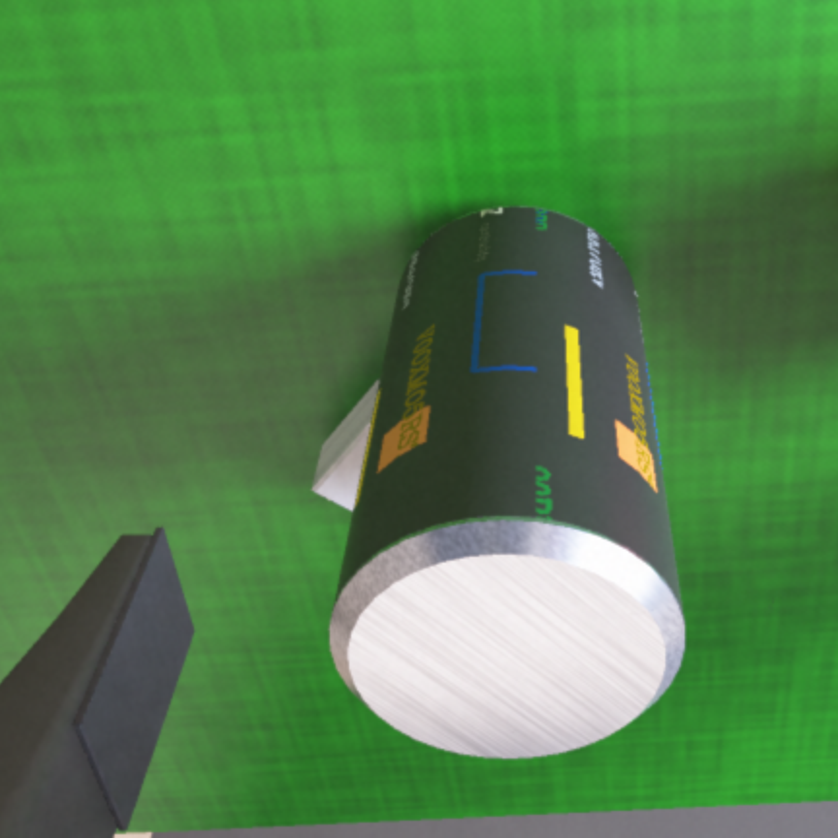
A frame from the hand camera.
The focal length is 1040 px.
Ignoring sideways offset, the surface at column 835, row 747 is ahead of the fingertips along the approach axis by 18.2 centimetres.
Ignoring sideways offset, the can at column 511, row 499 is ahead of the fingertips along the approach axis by 6.3 centimetres.
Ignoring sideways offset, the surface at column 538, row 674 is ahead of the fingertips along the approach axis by 5.5 centimetres.
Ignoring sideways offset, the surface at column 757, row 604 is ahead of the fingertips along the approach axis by 18.0 centimetres.
